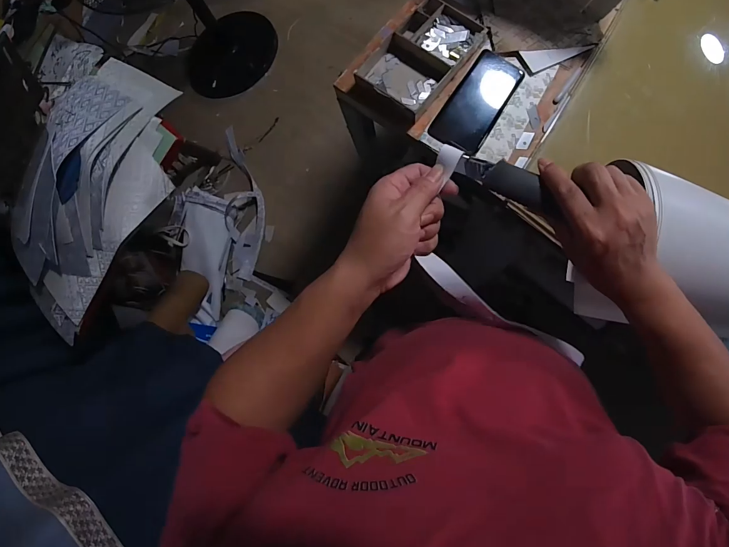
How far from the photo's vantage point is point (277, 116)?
4.600 ft

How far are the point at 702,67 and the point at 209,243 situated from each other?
5.112 feet

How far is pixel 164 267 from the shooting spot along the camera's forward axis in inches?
52.14

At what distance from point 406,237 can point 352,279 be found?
2.28 inches

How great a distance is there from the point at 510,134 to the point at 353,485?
1.538ft

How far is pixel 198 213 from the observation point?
135.8cm

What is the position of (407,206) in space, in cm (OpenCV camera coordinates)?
(3.5, -5.5, 31.2)

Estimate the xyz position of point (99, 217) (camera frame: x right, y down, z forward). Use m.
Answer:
(-0.535, -0.092, 0.627)

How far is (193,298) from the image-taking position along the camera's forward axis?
1.295 m

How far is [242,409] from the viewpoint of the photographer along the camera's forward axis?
1.093ft

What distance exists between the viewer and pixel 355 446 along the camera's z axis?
24.7cm

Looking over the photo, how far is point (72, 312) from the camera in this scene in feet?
2.280

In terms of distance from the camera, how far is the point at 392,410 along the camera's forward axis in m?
0.283

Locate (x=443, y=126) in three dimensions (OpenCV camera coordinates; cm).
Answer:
(10.6, -20.2, 49.2)

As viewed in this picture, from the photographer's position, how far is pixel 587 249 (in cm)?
26.5
